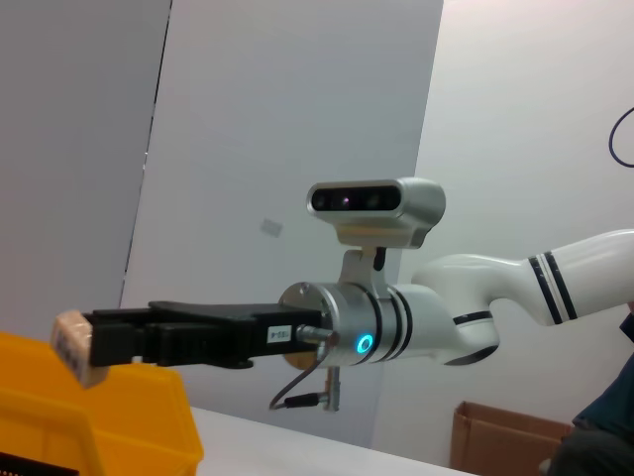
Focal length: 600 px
1. Distance of the surface at (158, 17) relative to the surface at (275, 460), in inches?
Just about 25.0 inches.
2. Okay, the surface at (275, 460) versus the surface at (508, 28): which one's closer to the camera?
The surface at (275, 460) sits closer.
3. Report the depth value at the surface at (28, 75). (in inches)
It's roughly 25.0 inches from the lens.
